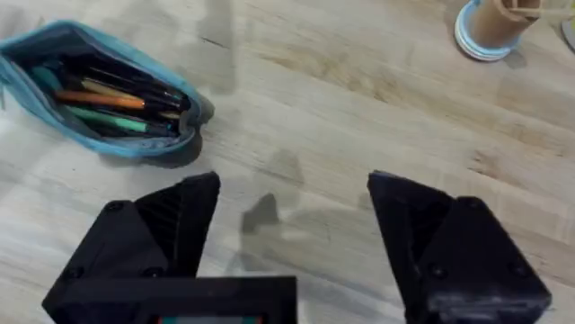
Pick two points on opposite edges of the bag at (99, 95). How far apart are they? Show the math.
Physical size: about 10.6 cm
Opposite edges: (78, 142), (125, 42)
Apparent size = sqrt((125 - 78)^2 + (142 - 42)^2) = 110 px
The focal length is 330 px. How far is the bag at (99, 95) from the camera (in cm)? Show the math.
Distance = focal length * physical size / apparent size = 330 * 10.6 / 110 = 31.8 cm
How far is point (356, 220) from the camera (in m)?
0.387
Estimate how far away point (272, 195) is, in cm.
39.0
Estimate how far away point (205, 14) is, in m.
0.425
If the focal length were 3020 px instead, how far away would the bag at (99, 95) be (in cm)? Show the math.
Distance = focal length * physical size / apparent size = 3020 * 10.6 / 110 = 291.0 cm
